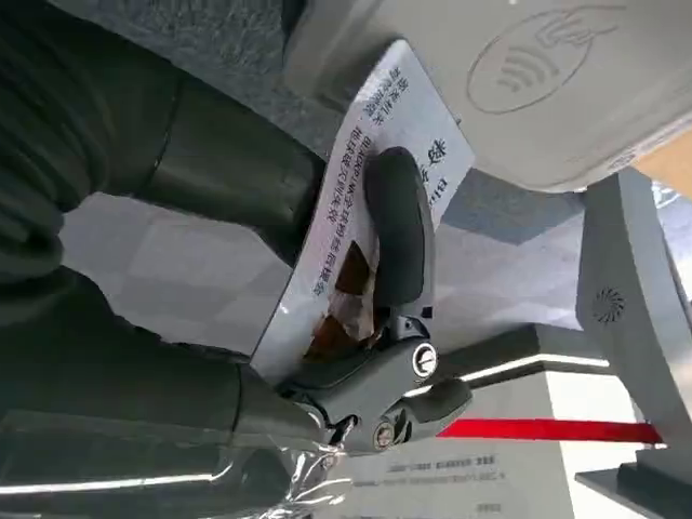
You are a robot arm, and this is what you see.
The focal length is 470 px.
measured depth of the spot at x=387, y=488 - 13.2 ft
straight-line distance the spot at x=511, y=496 to the spot at x=544, y=475 - 1.0 ft
depth of the spot at x=619, y=190 - 4.0 ft
dist the spot at x=619, y=190 to the spot at x=387, y=488 - 11.7 ft
the spot at x=325, y=124 compared to the spot at x=544, y=475, nearer - The spot at x=325, y=124
